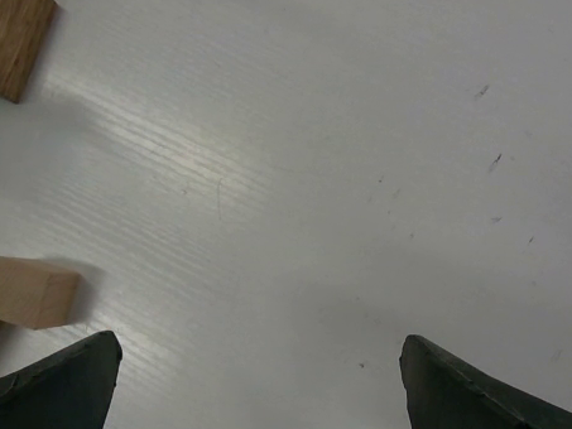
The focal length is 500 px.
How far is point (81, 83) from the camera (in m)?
0.27
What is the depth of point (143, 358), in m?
0.26
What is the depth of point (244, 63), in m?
0.26
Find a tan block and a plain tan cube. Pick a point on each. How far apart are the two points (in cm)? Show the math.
Tan block: at (14, 20), depth: about 25.4 cm
Plain tan cube: at (30, 293), depth: about 23.8 cm
Difference across the image: about 14.2 cm
Depth difference = 25.4 - 23.8 = 1.6 cm
Distance = sqrt(difference across the image^2 + depth difference^2) = sqrt(14.2^2 + 1.6^2) = 14.3 cm
